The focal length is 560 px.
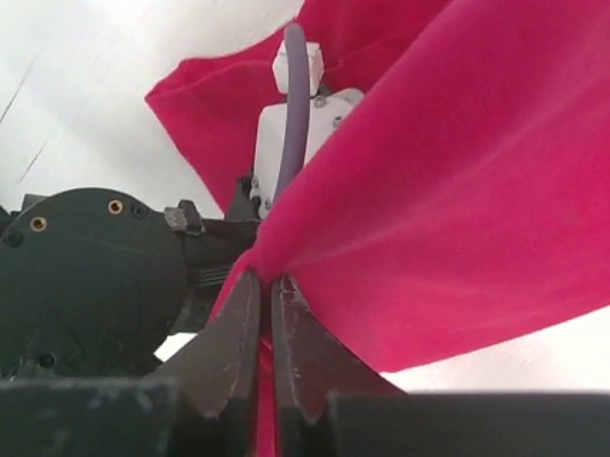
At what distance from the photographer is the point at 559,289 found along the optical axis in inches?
11.93

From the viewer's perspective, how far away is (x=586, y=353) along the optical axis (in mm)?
329

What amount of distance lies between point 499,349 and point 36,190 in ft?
1.102

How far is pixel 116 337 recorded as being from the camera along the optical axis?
0.525 ft

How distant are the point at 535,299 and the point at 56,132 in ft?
1.088

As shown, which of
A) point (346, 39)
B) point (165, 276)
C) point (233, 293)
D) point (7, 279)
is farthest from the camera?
point (346, 39)

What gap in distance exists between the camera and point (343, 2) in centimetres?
28.5

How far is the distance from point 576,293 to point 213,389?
28.1cm

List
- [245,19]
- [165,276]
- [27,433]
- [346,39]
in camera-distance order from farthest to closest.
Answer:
[245,19], [346,39], [165,276], [27,433]

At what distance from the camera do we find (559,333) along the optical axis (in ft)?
1.085

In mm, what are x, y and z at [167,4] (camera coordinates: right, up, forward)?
(-90, 146, 356)

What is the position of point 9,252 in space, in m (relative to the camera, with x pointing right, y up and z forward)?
(-0.080, -0.006, 0.146)

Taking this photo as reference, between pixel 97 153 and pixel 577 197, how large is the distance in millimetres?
301

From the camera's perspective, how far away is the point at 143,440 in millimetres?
32

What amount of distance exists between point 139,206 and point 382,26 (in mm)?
176

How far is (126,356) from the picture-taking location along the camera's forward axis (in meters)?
0.162

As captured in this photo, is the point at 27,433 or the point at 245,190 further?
the point at 245,190

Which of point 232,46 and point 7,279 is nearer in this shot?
point 7,279

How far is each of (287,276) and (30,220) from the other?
0.241 feet

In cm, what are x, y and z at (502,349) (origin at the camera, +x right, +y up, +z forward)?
(11.7, -7.2, 34.0)

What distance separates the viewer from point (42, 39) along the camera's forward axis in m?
0.381

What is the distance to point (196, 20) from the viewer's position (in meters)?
0.353
